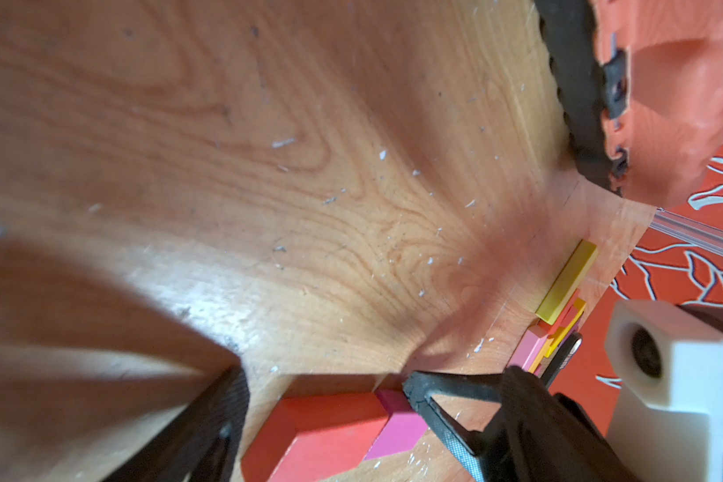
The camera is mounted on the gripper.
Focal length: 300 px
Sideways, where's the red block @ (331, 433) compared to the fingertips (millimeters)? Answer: Maybe 15 mm left.
